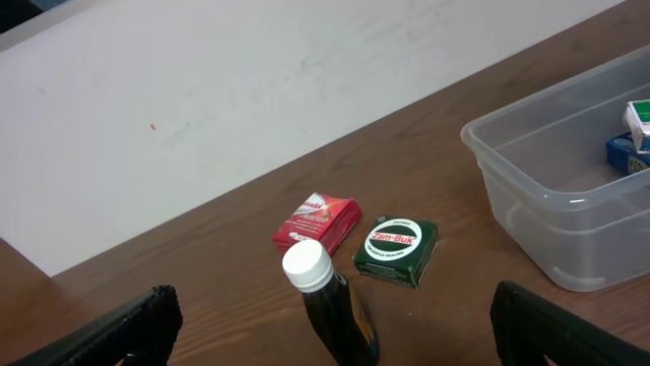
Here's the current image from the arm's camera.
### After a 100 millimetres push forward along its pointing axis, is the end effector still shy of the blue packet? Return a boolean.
true

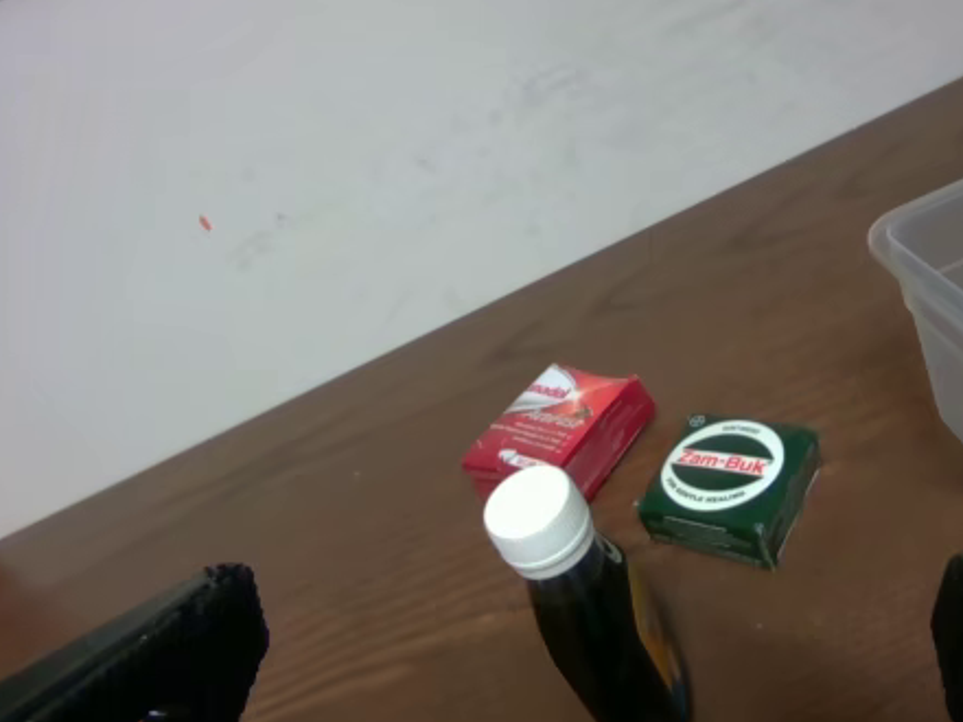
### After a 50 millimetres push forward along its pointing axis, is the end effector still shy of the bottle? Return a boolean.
true

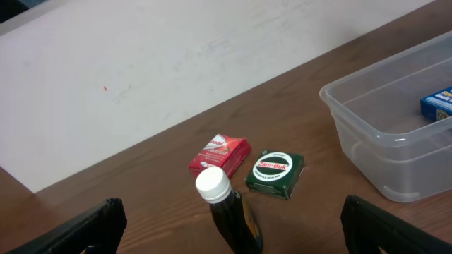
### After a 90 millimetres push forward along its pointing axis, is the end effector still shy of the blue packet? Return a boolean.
true

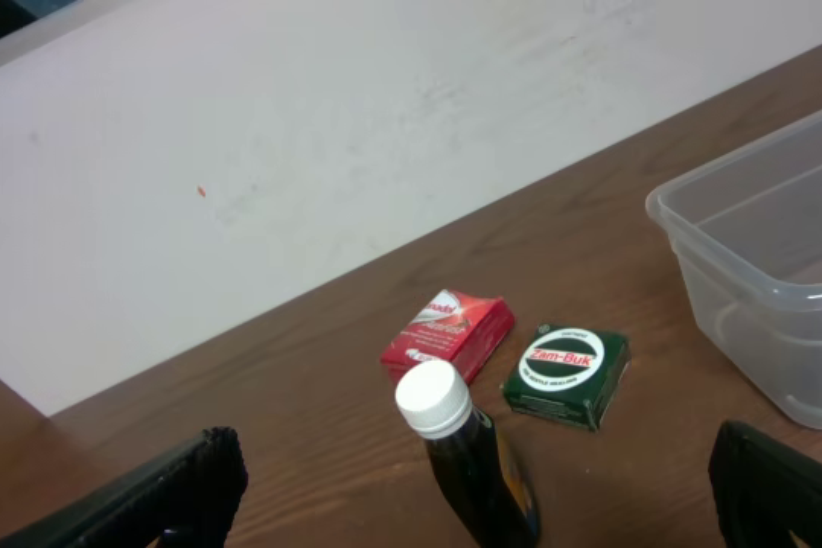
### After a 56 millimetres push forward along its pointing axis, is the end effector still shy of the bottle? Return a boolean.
true

